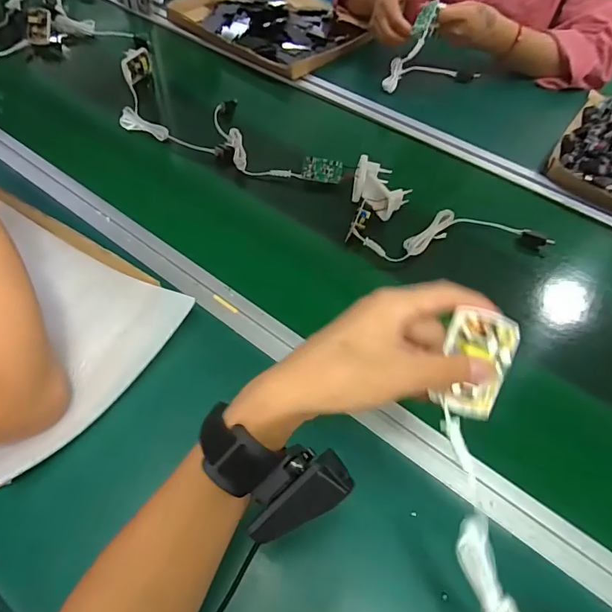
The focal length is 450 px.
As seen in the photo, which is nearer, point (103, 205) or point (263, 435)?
point (263, 435)

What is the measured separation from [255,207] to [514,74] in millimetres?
588

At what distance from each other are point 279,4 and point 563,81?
563mm

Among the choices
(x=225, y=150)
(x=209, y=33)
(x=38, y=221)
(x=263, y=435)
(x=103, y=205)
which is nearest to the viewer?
(x=263, y=435)

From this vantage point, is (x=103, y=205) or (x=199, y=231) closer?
(x=103, y=205)

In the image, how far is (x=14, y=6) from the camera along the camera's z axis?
3.048ft

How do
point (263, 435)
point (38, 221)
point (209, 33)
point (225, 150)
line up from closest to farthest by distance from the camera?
1. point (263, 435)
2. point (38, 221)
3. point (225, 150)
4. point (209, 33)

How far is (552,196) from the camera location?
66.2cm

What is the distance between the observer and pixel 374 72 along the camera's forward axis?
0.903 metres

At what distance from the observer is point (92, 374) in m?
0.432

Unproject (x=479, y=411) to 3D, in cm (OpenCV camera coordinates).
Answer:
(10.8, 6.6, 28.2)

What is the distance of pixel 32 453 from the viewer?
36.9 centimetres

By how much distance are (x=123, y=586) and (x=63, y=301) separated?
32.3cm

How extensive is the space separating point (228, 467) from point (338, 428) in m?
0.201

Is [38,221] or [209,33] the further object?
[209,33]

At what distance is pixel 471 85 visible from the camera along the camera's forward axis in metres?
0.874

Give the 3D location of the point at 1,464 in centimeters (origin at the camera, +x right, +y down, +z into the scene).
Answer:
(-26.2, 13.7, 36.7)

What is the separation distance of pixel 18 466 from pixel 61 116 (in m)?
0.729

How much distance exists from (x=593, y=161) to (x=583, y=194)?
59 mm

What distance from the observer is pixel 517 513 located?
1.288ft

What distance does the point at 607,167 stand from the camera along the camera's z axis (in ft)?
2.174

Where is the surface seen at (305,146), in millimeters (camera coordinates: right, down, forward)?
(-3, -370, 1047)

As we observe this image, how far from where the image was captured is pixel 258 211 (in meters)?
0.688
